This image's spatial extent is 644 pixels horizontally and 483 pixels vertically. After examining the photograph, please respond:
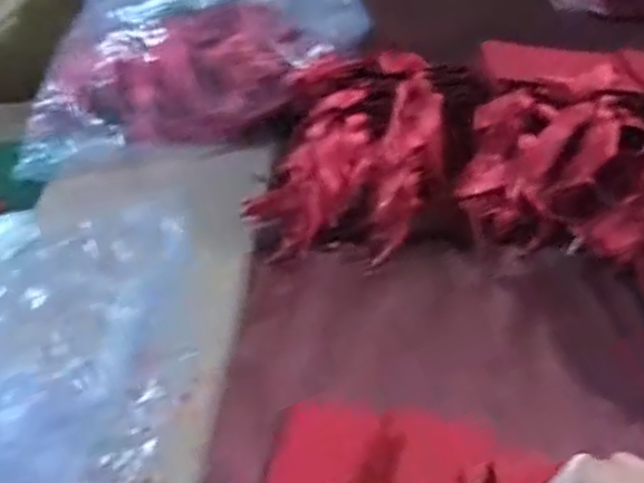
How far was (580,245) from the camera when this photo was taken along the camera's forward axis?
61.5 cm

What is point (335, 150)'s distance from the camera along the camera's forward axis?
0.624 m

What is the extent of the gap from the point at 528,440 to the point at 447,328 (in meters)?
0.106

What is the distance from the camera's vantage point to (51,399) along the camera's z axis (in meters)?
0.533

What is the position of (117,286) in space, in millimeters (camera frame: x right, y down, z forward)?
(-161, 35, 630)

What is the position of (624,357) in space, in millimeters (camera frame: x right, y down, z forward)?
(228, 89, 532)

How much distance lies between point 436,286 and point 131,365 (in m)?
0.234

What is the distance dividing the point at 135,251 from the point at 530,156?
13.72 inches

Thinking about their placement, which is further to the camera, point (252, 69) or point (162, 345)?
point (252, 69)

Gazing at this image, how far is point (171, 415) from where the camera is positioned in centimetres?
53.4

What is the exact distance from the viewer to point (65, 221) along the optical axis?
703 mm

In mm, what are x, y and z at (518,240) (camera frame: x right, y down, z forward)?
(176, -1, 642)

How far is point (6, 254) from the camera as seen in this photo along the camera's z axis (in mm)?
683

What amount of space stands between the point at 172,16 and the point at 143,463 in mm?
443

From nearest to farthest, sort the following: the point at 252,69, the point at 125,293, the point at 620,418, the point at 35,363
1. the point at 620,418
2. the point at 35,363
3. the point at 125,293
4. the point at 252,69

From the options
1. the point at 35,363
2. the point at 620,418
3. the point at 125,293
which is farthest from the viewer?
the point at 125,293

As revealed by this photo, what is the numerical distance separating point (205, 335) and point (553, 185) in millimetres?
313

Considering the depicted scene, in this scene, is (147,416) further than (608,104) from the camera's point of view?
No

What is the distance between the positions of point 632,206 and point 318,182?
0.871 feet

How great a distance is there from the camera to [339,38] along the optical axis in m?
0.831

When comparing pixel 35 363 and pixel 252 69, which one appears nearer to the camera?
pixel 35 363

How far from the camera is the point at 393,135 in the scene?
62.4 cm

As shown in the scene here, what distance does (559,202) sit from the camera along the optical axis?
617 mm
